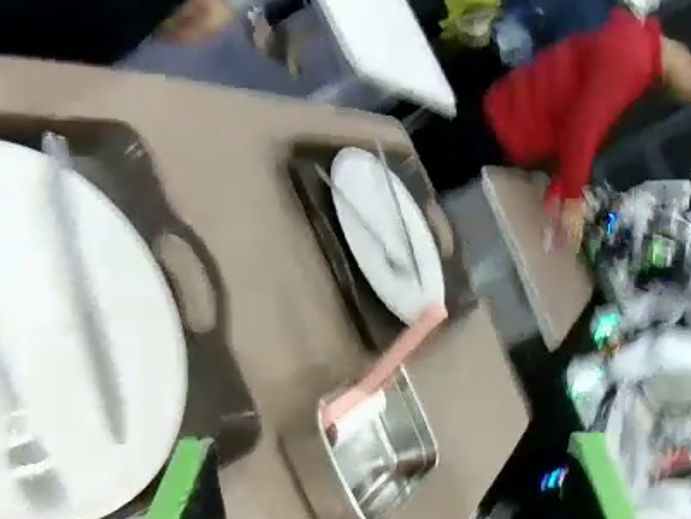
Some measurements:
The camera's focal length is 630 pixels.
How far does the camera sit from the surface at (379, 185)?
36.7 in
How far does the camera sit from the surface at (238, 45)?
93.0 in
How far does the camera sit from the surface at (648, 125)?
144.3 in
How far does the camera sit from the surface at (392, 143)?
41.0 in
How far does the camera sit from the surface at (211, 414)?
18.5 in
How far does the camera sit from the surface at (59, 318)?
15.0 in
